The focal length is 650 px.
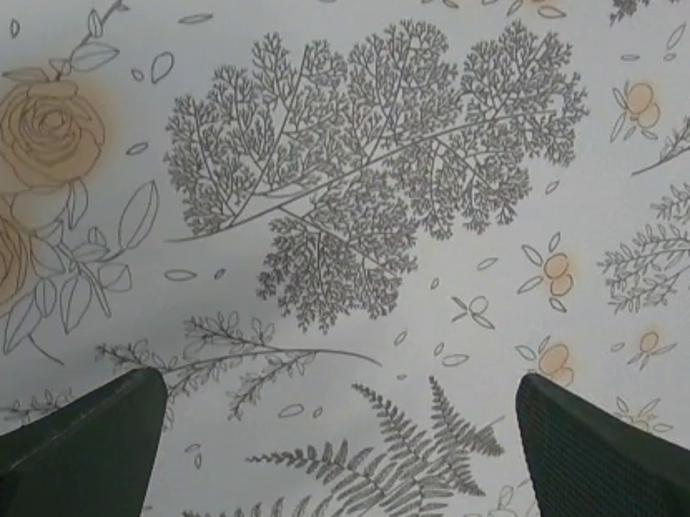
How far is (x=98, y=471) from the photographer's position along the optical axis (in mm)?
110

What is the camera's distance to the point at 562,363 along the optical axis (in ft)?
0.793

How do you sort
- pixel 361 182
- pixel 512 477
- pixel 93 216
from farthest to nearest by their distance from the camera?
pixel 512 477 → pixel 361 182 → pixel 93 216

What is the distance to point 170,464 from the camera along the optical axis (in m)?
0.205

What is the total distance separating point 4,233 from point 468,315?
14.4 cm

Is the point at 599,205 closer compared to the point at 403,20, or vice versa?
the point at 403,20

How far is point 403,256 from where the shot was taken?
0.209m

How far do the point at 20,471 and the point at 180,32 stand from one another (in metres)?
0.123

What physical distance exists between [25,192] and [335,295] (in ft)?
0.303

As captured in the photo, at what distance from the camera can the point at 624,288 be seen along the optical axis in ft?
0.789

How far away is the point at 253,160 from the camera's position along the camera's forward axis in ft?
0.613

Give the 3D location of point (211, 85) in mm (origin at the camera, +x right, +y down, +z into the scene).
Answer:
(-36, -46, 178)

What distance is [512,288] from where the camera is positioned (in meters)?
0.225

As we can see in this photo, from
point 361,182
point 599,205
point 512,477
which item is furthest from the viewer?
point 512,477

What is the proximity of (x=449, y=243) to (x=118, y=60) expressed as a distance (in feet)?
0.366

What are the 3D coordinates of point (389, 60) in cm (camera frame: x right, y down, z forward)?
(1.3, -5.6, 19.1)

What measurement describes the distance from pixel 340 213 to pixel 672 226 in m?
0.128

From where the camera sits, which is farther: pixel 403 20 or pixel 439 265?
pixel 439 265

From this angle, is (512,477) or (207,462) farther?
(512,477)

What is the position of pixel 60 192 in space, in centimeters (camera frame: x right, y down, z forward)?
(-7.6, -1.8, 17.4)

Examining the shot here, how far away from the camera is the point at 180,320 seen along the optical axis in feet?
0.634

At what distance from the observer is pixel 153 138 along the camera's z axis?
6.98 inches
